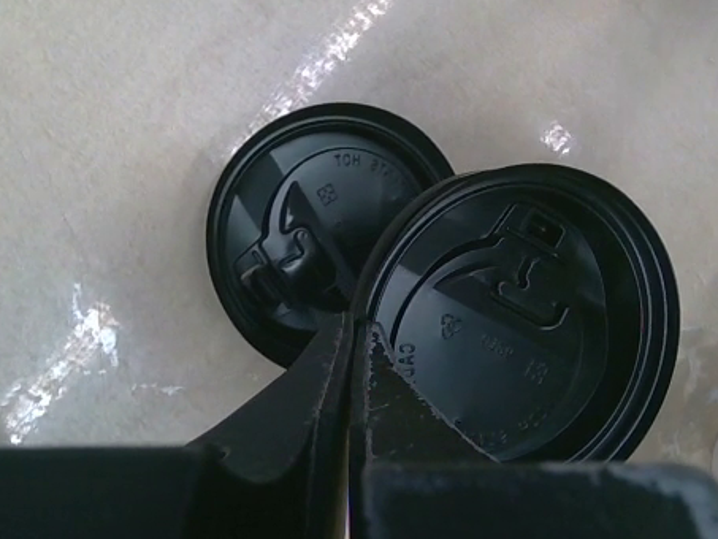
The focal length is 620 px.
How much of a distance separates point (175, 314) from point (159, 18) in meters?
0.100

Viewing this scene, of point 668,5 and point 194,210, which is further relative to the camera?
point 668,5

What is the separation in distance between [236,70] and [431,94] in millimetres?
72

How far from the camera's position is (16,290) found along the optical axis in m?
0.204

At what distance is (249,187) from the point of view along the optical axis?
20.3 cm

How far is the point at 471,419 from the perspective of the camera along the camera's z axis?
169mm

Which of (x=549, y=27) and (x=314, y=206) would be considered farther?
(x=549, y=27)

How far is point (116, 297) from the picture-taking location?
0.211 m

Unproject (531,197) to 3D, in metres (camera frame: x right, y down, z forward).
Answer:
(0.045, -0.019, 0.160)

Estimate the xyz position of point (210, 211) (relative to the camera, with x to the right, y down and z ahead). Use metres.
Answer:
(-0.047, -0.019, 0.199)

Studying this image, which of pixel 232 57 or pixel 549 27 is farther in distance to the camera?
pixel 549 27

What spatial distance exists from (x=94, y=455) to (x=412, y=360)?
13.2 centimetres

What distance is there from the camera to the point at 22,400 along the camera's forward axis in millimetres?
208

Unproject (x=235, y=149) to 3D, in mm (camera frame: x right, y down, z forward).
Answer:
(-43, -42, 214)

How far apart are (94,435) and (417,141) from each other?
0.147m

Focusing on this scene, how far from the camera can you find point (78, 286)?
0.208m

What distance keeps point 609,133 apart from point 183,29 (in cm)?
17.0

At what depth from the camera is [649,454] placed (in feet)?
0.885

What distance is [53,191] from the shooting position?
20.2cm

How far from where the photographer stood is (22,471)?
34 millimetres

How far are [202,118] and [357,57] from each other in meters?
0.059
